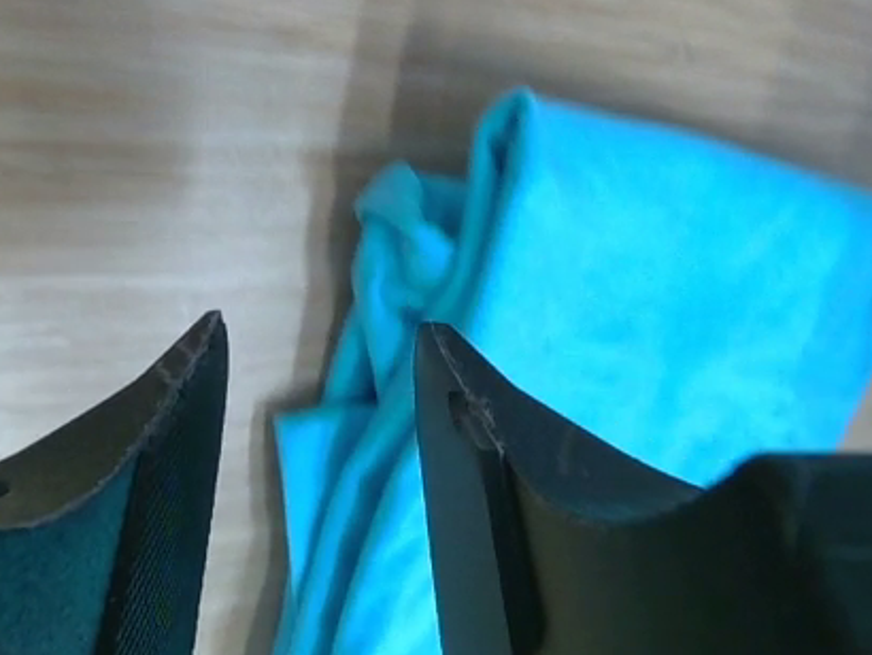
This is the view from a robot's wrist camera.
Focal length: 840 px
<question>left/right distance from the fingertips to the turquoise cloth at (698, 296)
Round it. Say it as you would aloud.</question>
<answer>Right by four inches</answer>
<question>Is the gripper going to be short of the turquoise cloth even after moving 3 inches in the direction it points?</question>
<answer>No</answer>
